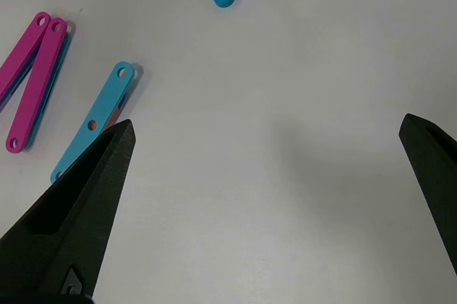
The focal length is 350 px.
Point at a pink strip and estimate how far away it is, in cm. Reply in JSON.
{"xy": [52, 45], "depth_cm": 31.2}
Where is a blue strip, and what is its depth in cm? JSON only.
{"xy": [111, 97], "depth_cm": 28.5}
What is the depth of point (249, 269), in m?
0.240
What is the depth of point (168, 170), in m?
0.271
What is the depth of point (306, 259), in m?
0.232
